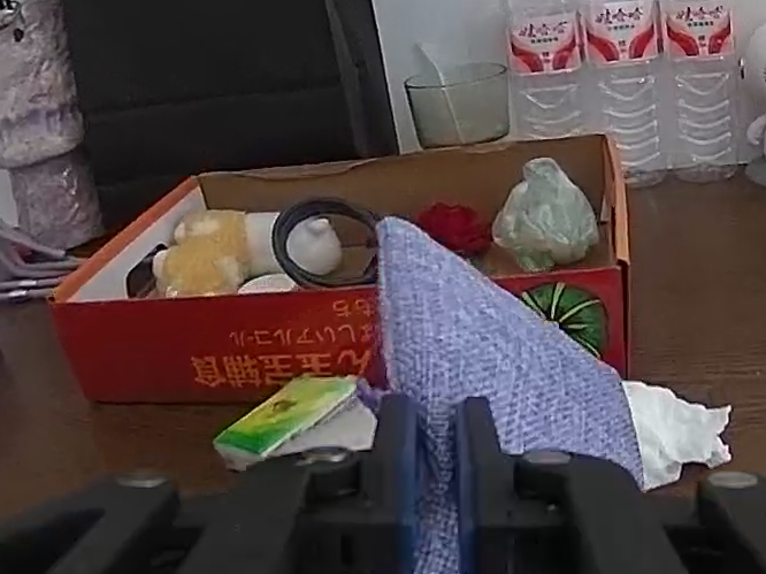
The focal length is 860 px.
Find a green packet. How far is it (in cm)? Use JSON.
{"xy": [305, 404], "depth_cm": 40.5}
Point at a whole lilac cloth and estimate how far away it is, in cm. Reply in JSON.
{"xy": [459, 337], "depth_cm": 15.2}
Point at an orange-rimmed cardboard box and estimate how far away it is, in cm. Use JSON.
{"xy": [235, 347], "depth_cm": 45.1}
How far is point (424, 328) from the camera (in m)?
0.152
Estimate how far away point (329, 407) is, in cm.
39.5
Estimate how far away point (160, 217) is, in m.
0.604
